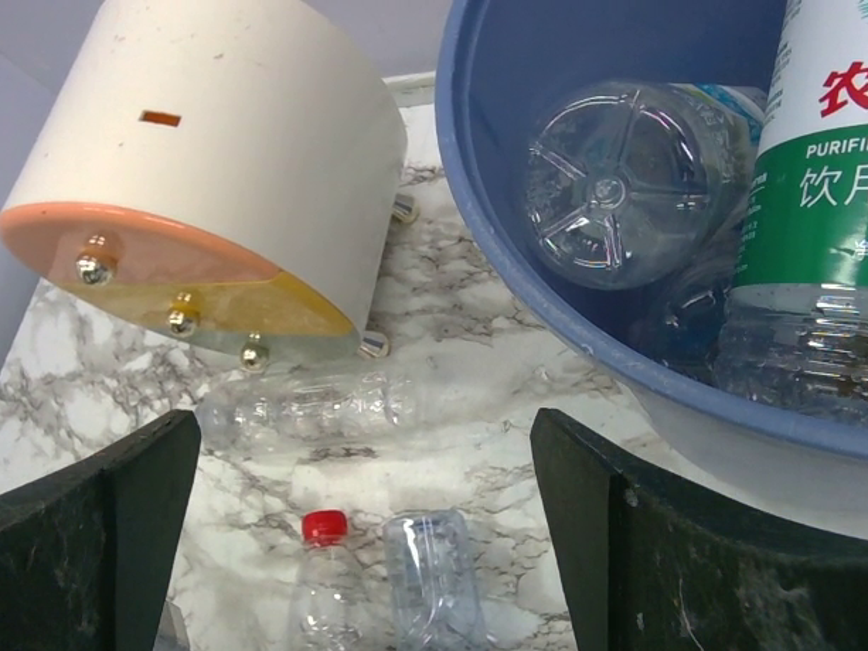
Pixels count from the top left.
- Give me the side offset to the bottle near (428, 552), measured from the fingertips.
- Estimate: 3.4 cm to the right.
- The bottle near (428, 552): how far in front of the fingers, along the direction the hand points?
- Still 7.8 cm.
- Would the gripper still be short of the tall round blue plastic bin near (533, 48) after advancing 10 cm in the direction it points?
- Yes.
- Which way is the tall round blue plastic bin near (533, 48), left or right of the gripper jaws?
- Easy: right.
